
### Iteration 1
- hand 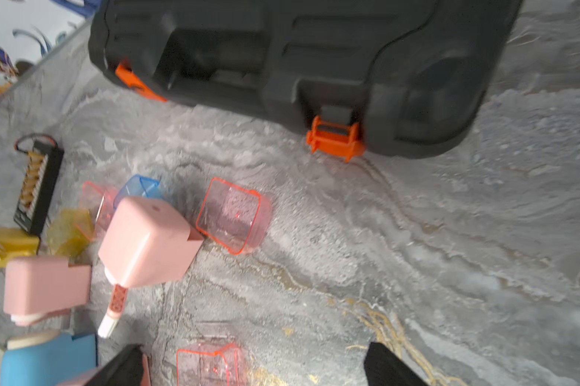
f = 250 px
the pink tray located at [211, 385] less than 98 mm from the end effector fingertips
nope

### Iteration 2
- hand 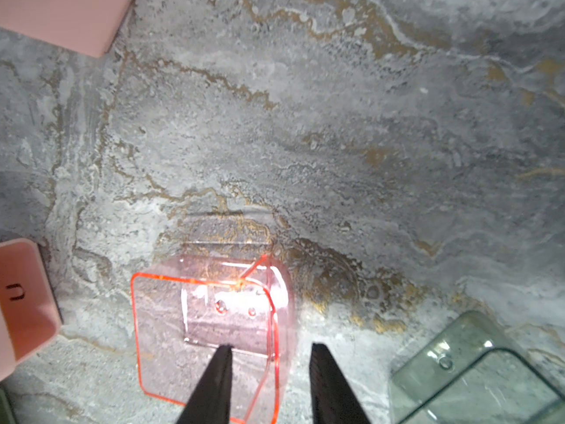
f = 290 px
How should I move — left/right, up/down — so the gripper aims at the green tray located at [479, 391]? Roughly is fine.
right: 82 mm and down: 31 mm

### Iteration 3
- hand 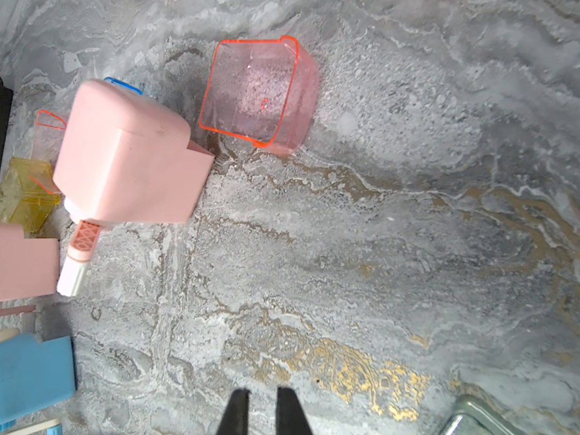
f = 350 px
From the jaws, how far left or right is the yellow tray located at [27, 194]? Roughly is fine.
left: 224 mm
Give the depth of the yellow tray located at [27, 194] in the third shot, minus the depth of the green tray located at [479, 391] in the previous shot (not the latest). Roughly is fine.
204 mm
